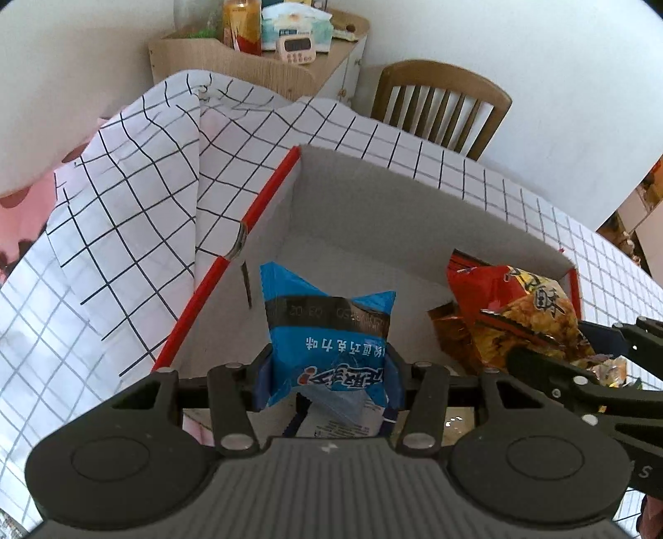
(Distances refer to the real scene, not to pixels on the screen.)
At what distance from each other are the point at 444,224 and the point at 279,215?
14.0cm

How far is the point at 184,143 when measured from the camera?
32.2 cm

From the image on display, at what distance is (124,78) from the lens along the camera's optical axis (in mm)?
381

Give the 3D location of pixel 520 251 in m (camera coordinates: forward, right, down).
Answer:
(0.239, 0.171, -0.023)

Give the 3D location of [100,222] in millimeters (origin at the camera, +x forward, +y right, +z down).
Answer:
(258, -239, -56)

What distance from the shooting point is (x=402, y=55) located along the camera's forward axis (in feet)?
2.663

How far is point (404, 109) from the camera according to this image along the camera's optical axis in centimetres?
75.8

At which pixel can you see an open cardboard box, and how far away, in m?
(373, 199), 0.258 m

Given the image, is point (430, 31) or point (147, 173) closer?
point (147, 173)

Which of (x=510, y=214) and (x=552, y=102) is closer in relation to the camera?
(x=510, y=214)

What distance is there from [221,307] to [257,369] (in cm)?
9.9

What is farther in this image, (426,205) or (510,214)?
(510,214)

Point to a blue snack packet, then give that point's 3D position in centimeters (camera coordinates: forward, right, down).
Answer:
[327,331], at (12.7, -0.1, 2.3)

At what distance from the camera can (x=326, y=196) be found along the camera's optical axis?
269 mm

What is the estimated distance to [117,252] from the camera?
26.1cm

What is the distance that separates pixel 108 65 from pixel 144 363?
0.491 metres

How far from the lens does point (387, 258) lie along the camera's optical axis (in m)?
0.307

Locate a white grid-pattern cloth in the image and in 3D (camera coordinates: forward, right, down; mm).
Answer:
(124, 231), at (270, -212, -46)

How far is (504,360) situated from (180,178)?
35.3 centimetres

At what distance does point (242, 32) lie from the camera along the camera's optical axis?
0.379m
